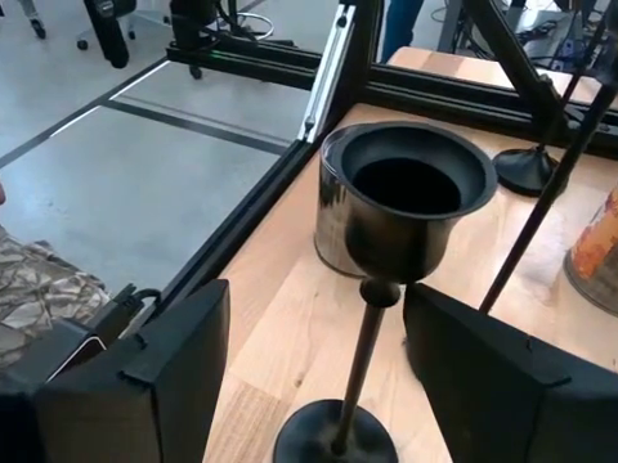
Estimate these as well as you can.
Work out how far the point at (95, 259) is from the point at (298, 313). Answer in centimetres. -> ~130.0 cm.
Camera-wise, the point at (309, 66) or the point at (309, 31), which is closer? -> The point at (309, 66).
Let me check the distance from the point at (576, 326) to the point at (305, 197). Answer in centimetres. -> ~22.9 cm.
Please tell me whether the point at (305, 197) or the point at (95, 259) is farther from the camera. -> The point at (95, 259).
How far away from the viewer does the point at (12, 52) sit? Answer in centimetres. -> ~258.0 cm.
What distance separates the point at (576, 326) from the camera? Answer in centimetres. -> ~29.6 cm.
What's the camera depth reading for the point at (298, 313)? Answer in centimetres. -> ~29.8 cm.
